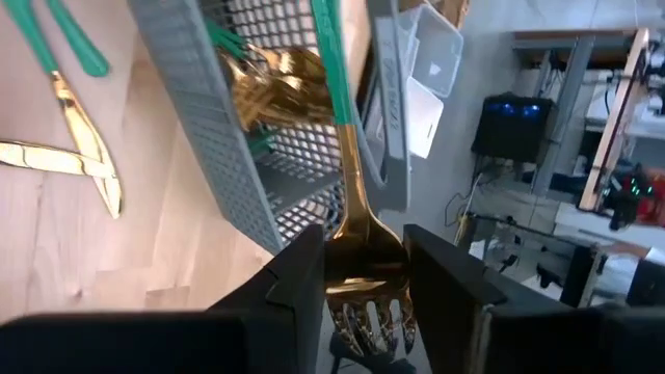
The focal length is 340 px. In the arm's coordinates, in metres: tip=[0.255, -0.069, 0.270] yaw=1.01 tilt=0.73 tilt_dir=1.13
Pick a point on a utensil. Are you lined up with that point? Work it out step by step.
Utensil: at (366, 252)
Going straight down, the gripper lands at: (364, 243)
Gap right in the picture ≈ -0.005 m
Gap up in the picture ≈ 0.000 m
Picture right, in the arm's axes = (cos(yaw), sin(yaw)) = (cos(1.01), sin(1.01)) = (0.532, 0.847)
Picture up, in the arm's axes = (-sin(yaw), cos(yaw)) = (-0.847, 0.532)
Move = gap right × picture right + gap up × picture up = -0.005 × (0.532, 0.847) + 0.000 × (-0.847, 0.532) = (-0.003, -0.004) m
Goal = tip + move = (0.255, -0.069) + (-0.003, -0.004) = (0.252, -0.073) m
Length of the move = √((-0.003)² + (-0.004)²) = 0.005 m
Lined up (within 0.02 m)? 0.005 < 0.02, so yes
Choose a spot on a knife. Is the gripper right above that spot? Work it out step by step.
Knife: at (24, 155)
Going straight down, the gripper lands at: (364, 243)
Gap right in the picture ≈ -0.085 m
Gap up in the picture ≈ -0.002 m
Picture right, in the arm's axes = (cos(yaw), sin(yaw)) = (cos(1.01), sin(1.01)) = (0.532, 0.847)
Picture up, in the arm's axes = (-sin(yaw), cos(yaw)) = (-0.847, 0.532)
Move = gap right × picture right + gap up × picture up = -0.085 × (0.532, 0.847) + (-0.002) × (-0.847, 0.532) = (-0.044, -0.073) m
Goal = tip + move = (0.255, -0.069) + (-0.044, -0.073) = (0.211, -0.142) m
Length of the move = √((-0.044)² + (-0.073)²) = 0.085 m
Lined up (within 0.02 m)? 0.085 ≥ 0.02, so no
